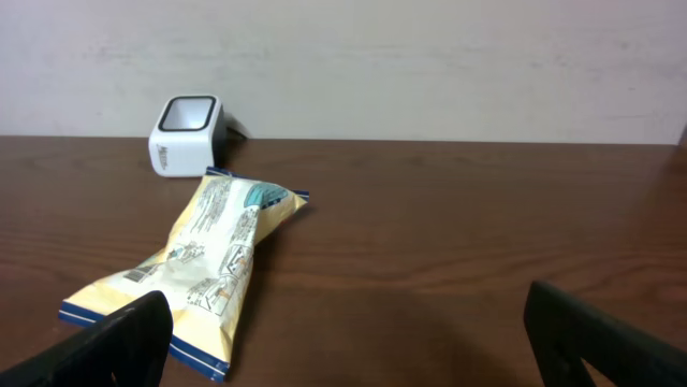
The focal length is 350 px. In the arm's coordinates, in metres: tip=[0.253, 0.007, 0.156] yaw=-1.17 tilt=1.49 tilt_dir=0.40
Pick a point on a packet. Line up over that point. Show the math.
Packet: at (199, 269)
Going straight down, the gripper lands: below the picture
Gap right in the picture ≈ -0.118 m
Gap up in the picture ≈ 0.150 m
Picture right, in the arm's axes = (cos(yaw), sin(yaw)) = (cos(-1.17), sin(-1.17)) = (0.390, -0.921)
Picture up, in the arm's axes = (-sin(yaw), cos(yaw)) = (0.921, 0.390)
Move = gap right × picture right + gap up × picture up = -0.118 × (0.390, -0.921) + 0.150 × (0.921, 0.390) = (0.092, 0.167) m
Goal = tip + move = (0.253, 0.007) + (0.092, 0.167) = (0.345, 0.174) m
Length of the move = √(0.092² + 0.167²) = 0.191 m
Lined up to begin with (within 0.02 m)? 0.191 ≥ 0.02, so no
